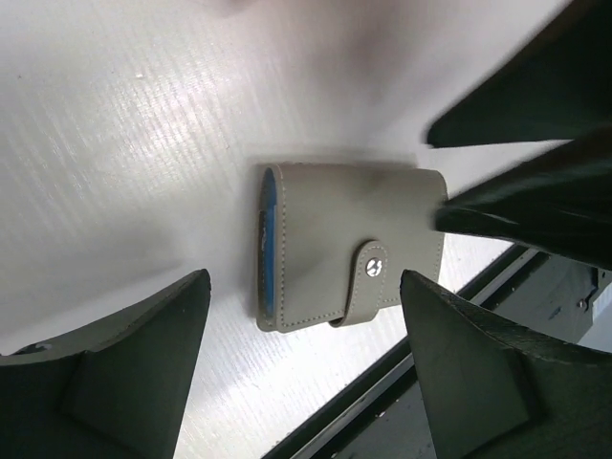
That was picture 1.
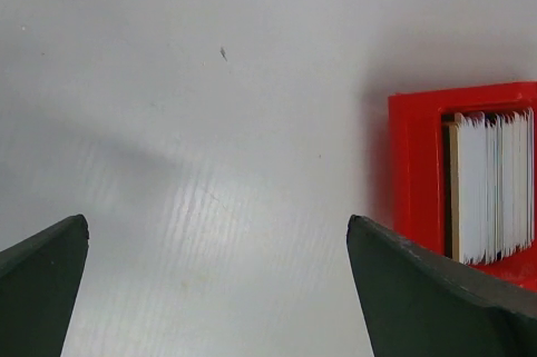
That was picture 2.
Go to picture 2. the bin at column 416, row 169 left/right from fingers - right 12.2 cm
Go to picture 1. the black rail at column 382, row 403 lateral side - right
